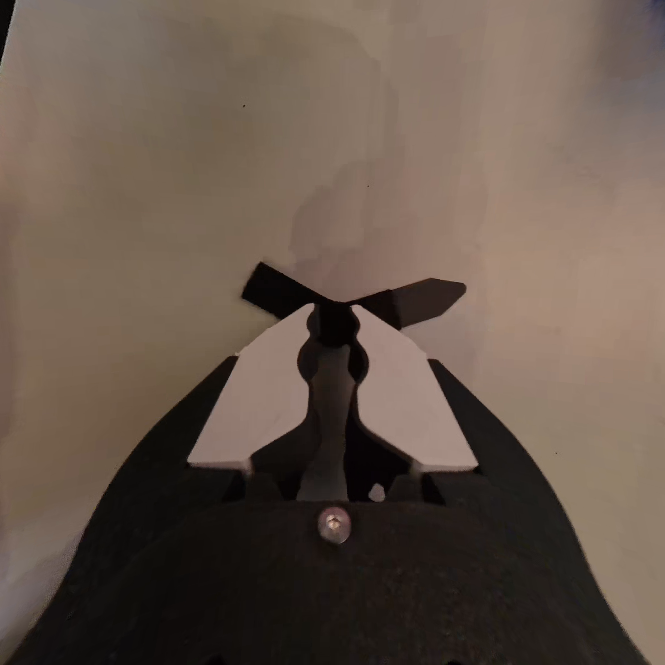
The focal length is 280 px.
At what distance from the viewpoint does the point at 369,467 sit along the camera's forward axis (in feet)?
0.240

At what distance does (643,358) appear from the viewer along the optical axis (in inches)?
5.86

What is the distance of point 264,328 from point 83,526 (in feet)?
0.453

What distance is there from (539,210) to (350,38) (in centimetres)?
13.6

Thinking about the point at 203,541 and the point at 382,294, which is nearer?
the point at 203,541

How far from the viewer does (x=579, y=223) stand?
15.0 cm

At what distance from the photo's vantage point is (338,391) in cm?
14.8

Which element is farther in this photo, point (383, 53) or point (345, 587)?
point (383, 53)

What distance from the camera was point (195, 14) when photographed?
0.483 ft

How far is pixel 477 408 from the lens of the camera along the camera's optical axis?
7.6 centimetres

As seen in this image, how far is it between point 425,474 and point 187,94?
0.667 feet

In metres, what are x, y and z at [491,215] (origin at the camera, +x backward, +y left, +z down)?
(-0.149, -0.085, -0.063)

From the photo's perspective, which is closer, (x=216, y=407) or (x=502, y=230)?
(x=216, y=407)

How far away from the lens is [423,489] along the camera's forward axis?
6.2 centimetres

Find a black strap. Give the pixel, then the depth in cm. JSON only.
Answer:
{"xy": [414, 300], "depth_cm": 14.9}

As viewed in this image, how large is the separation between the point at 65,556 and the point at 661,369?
12.88 inches

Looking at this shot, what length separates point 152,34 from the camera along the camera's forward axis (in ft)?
0.482

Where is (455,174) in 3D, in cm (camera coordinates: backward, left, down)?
(-14.9, -6.6, -8.5)
